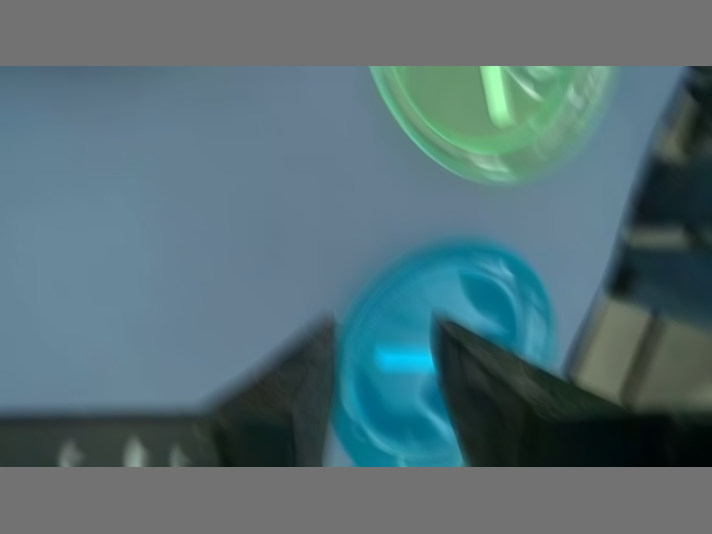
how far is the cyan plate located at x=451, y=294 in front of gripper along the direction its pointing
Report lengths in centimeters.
About 10.3cm

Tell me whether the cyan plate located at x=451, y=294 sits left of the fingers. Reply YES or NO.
NO

